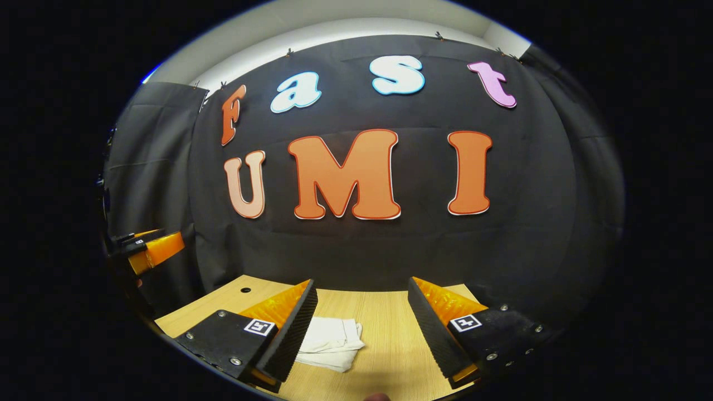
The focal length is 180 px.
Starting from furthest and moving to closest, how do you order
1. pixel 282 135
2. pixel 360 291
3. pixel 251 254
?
pixel 251 254 → pixel 360 291 → pixel 282 135

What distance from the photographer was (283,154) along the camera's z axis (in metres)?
0.600

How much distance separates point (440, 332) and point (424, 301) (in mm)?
34

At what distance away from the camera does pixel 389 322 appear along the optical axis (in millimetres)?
483

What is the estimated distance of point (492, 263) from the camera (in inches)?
20.10

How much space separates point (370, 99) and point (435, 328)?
2.096 feet

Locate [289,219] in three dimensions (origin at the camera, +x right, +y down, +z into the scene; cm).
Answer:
(-23.5, 0.6, 66.0)

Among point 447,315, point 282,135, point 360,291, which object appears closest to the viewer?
point 447,315

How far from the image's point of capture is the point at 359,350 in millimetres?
362

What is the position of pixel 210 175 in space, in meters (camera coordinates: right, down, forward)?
(-0.754, -0.250, 0.726)

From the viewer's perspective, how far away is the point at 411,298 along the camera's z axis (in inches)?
5.10

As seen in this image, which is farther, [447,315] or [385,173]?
[385,173]

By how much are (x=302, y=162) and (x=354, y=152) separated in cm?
18.0

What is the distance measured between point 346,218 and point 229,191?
0.612 meters

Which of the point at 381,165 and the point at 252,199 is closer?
the point at 381,165

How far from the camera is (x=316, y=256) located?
2.194 ft

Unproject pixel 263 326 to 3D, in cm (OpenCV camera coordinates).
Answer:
(-4.4, 6.0, 6.5)

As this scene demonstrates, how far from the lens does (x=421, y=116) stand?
45.5 cm

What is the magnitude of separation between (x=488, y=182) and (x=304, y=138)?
62.2 centimetres

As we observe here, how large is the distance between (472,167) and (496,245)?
0.320 m

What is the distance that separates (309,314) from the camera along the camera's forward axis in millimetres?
114

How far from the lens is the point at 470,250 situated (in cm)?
52.3

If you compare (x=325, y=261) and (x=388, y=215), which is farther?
(x=325, y=261)
